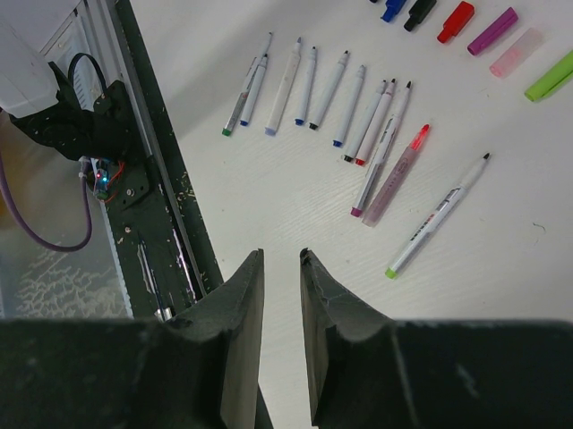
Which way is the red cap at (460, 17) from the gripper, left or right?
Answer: right
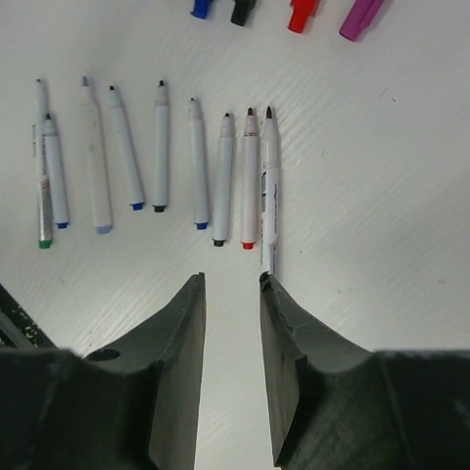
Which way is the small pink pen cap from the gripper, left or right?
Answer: right
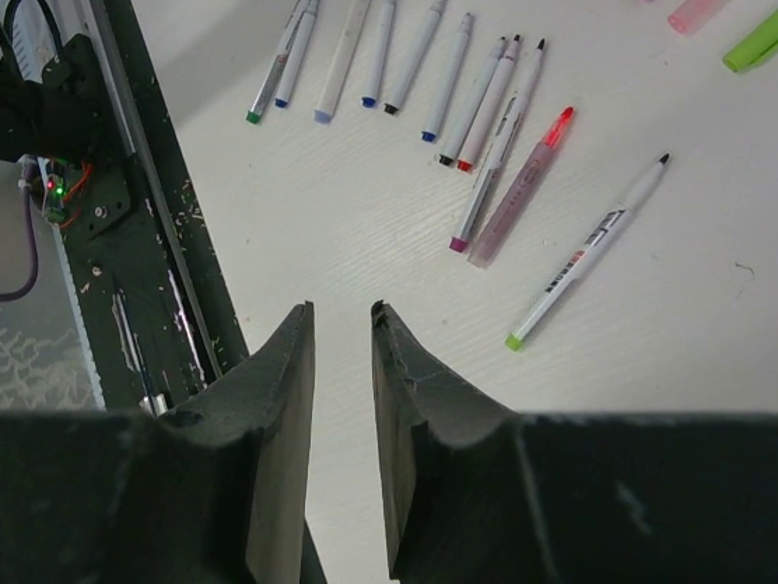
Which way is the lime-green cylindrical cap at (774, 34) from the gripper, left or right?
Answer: right
